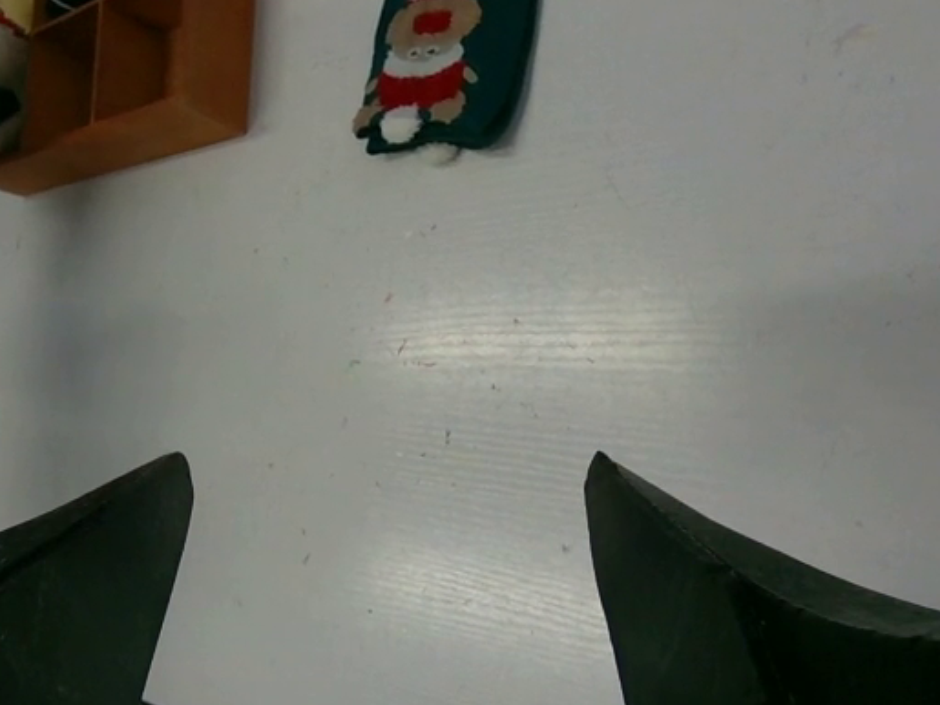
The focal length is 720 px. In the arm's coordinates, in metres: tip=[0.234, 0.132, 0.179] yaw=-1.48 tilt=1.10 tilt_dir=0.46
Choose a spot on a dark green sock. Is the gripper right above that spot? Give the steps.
Dark green sock: at (455, 33)
Going straight down, the gripper lands at: (648, 468)
Gap right in the picture ≈ -0.080 m
Gap up in the picture ≈ 0.207 m
Picture right, in the arm's axes = (cos(yaw), sin(yaw)) = (cos(-1.48), sin(-1.48)) = (0.091, -0.996)
Picture up, in the arm's axes = (-sin(yaw), cos(yaw)) = (0.996, 0.091)
Move = gap right · picture right + gap up · picture up = -0.080 · (0.091, -0.996) + 0.207 · (0.996, 0.091) = (0.199, 0.099) m
Target = tip + move = (0.234, 0.132) + (0.199, 0.099) = (0.433, 0.231) m
Length of the move = √(0.199² + 0.099²) = 0.222 m
Lined up (within 0.02 m)? 0.222 ≥ 0.02, so no
